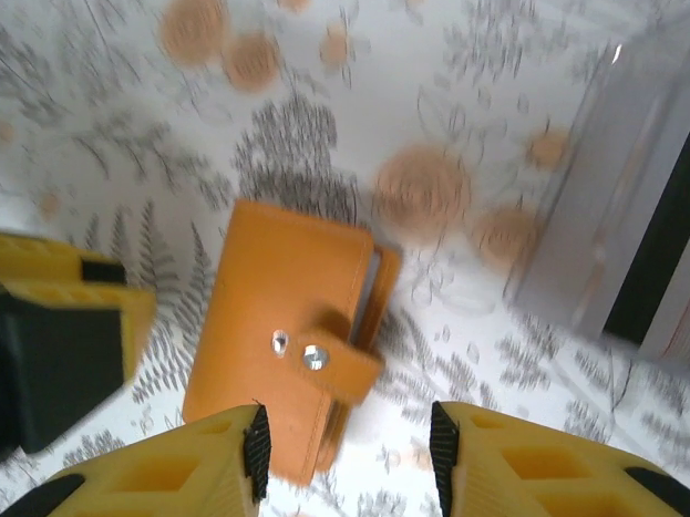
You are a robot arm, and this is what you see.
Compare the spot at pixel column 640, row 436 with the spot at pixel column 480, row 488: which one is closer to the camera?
spot at pixel column 480, row 488
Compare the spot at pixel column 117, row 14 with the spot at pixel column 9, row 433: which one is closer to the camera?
spot at pixel column 9, row 433
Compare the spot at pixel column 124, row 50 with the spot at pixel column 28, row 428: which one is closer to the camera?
spot at pixel column 28, row 428
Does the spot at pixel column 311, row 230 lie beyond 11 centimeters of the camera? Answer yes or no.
yes
